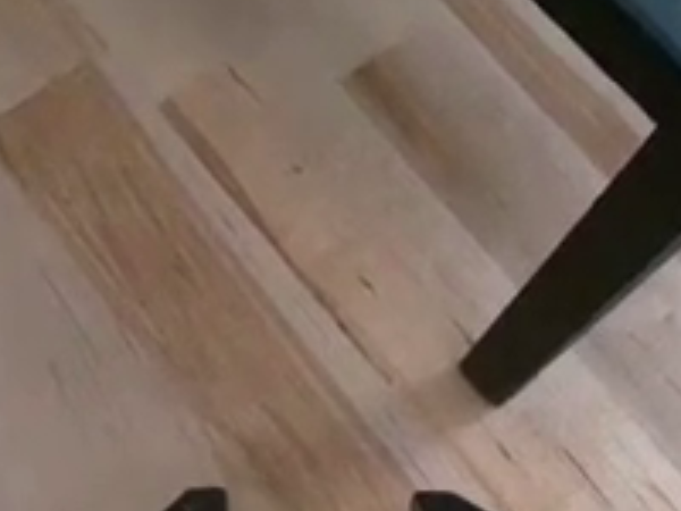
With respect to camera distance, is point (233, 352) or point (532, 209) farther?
point (532, 209)

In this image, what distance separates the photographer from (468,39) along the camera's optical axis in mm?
331

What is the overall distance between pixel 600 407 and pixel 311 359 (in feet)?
0.25

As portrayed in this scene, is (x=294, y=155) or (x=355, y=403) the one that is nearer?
(x=355, y=403)

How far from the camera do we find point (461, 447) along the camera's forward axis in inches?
11.07

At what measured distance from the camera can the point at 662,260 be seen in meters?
0.21

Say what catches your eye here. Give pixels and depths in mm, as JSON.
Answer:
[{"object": "stand", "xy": [587, 270], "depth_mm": 219}]

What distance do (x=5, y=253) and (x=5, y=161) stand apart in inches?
1.04

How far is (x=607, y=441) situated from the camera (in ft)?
0.95

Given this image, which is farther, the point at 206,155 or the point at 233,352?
the point at 206,155

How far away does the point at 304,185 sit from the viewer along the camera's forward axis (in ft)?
0.99

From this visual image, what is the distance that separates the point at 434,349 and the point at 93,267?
0.298ft

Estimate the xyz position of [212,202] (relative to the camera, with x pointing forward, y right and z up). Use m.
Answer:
(0.295, -0.034, 0.014)

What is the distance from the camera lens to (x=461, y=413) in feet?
0.94

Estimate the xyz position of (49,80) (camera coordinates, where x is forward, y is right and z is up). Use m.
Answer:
(0.300, -0.080, 0.048)

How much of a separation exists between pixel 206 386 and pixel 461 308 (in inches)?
2.82

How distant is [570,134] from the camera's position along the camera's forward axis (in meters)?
0.33

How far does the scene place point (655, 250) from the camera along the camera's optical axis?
0.20 m
